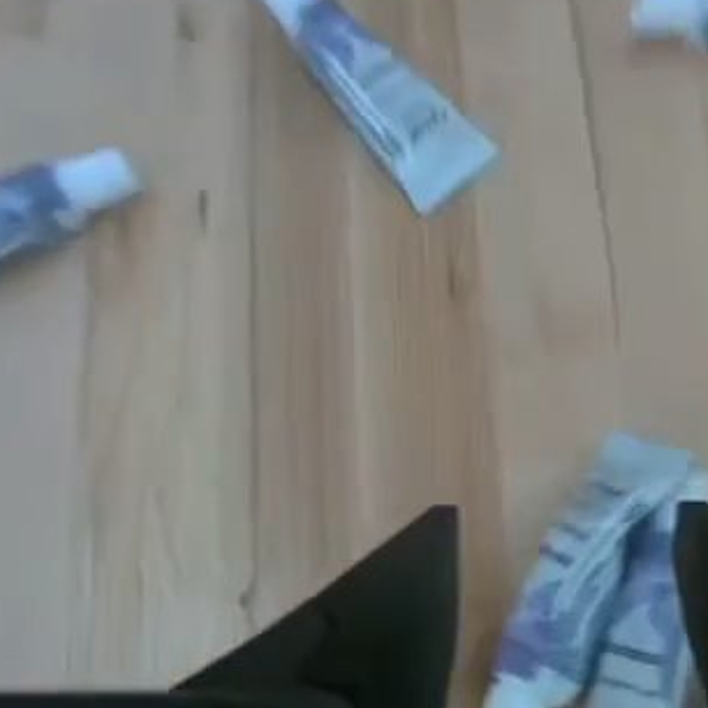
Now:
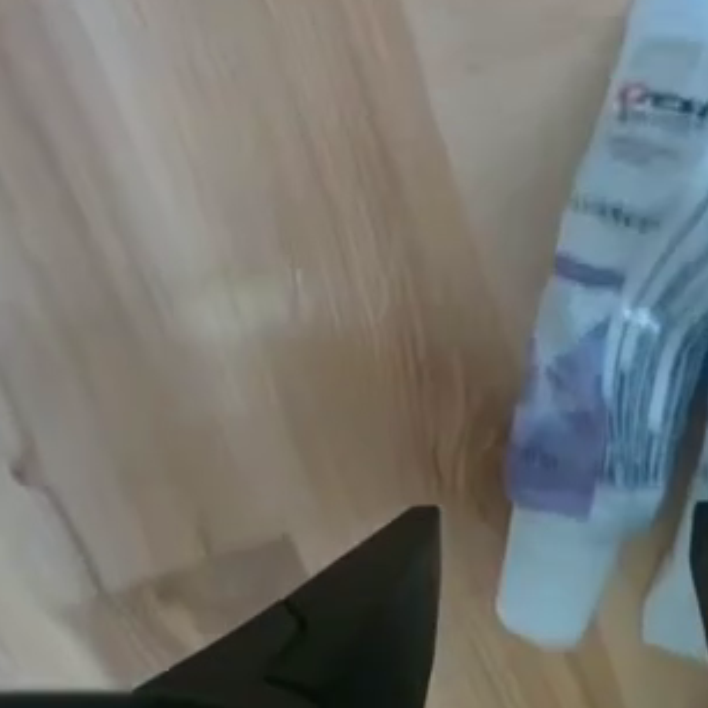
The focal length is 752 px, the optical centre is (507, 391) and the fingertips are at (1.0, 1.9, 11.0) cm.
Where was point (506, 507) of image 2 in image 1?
[487, 679]
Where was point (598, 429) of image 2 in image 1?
[549, 634]
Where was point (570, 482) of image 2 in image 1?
[528, 659]
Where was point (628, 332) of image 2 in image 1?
[571, 588]
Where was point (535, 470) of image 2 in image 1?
[510, 650]
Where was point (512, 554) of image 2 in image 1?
[487, 706]
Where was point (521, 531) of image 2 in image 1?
[494, 690]
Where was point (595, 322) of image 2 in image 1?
[556, 579]
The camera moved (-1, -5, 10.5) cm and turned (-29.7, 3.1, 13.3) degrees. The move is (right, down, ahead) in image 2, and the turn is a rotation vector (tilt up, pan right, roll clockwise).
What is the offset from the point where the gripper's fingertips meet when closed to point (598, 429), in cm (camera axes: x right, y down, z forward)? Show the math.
In image 1: (549, 634)
Lens distortion: small
Corrected for the turn = (549, 634) rotated by (29.7, -3.1, -13.3) degrees = (515, 226)
Disparity in y = 226 - 429 = -203 px
Pixels from centre = 226 - 391 = -165 px
Depth = (focal length · move down - pixels from centre · move ahead) / disparity = (752 · (-5) - (-165) · 10.5) / (-203) = (-3760 - (-1732.5)) / (-203) = -2027.5 / (-203) = 10.0 cm
Right of the camera = (x - centre x) · depth / focal length = (598 - 507) · 10.0 / 752 = 1.2 cm
Down from the camera = (y - centre y) · depth / focal length = (429 - 391) · 10.0 / 752 = 0.5 cm
From the fingertips = (right, down, depth) - fingertips = (1.2, 0.5, 10.0) - (1.0, 1.9, 11.0) = (0.2, -1.4, -1.0) cm
Would the fingertips close on that exact spot? maybe
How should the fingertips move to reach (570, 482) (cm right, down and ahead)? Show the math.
In image 1: (528, 659)
Lens distortion: small
Corrected for the turn = (528, 659) rotated by (29.7, -3.1, -13.3) degrees = (500, 254)
Disparity in y = 254 - 482 = -228 px
Pixels from centre = 254 - 391 = -137 px
Depth = (focal length · move down - pixels from centre · move ahead) / disparity = (752 · (-5) - (-137) · 10.5) / (-228) = (-3760 - (-1438.5)) / (-228) = -2321.5 / (-228) = 10.2 cm
Right of the camera = (x - centre x) · depth / focal length = (570 - 507) · 10.2 / 752 = 0.9 cm
Down from the camera = (y - centre y) · depth / focal length = (482 - 391) · 10.2 / 752 = 1.2 cm
From the fingertips = (right, down, depth) - fingertips = (0.9, 1.2, 10.2) - (1.0, 1.9, 11.0) = (-0.1, -0.7, -0.8) cm
Would the fingertips close on that exact spot? yes
